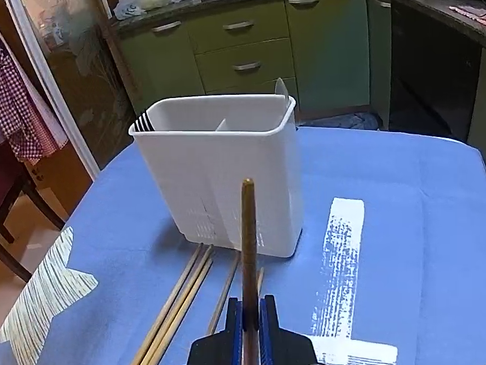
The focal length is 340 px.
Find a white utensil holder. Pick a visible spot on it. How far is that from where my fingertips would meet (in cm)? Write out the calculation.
Where the fingertips would meet: at (248, 321), depth ≈ 12.9 cm
White utensil holder: at (226, 174), depth ≈ 28.0 cm
Forward = object depth - fingertip depth = 28.0 - 12.9 = 15.1 cm
Right of the fingertips ≈ -1.7 cm
Down from the fingertips ≈ -8.2 cm
Distance = √(forward² + right² + down²) = √(15.1² + (-1.7)² + (-8.2)²) = 17.3 cm
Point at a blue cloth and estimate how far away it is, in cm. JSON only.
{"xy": [412, 206], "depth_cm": 36.6}
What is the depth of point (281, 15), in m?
1.332
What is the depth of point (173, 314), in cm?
33.0
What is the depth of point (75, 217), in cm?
48.4
